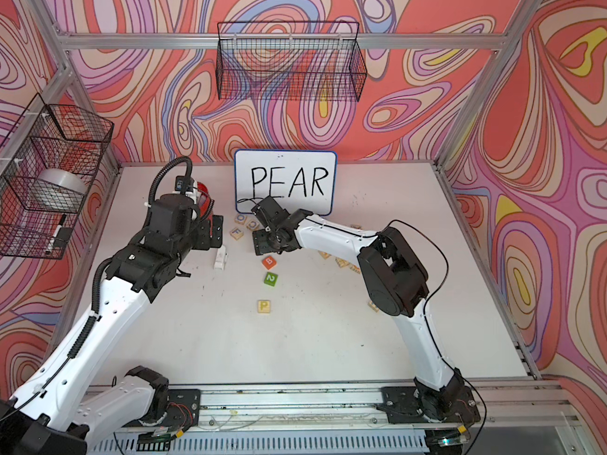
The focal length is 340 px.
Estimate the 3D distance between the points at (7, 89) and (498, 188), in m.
1.26
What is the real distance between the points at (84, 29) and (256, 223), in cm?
70.6
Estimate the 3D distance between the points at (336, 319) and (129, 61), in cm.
90.6
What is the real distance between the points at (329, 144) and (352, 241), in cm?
66.1
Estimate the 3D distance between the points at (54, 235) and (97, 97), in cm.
49.6
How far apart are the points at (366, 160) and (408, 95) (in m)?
0.28
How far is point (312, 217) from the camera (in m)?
0.73
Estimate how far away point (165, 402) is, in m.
0.68
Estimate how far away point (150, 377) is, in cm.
66.0
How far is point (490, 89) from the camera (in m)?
1.01
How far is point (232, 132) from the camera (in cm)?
116.5
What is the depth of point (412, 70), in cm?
100.7
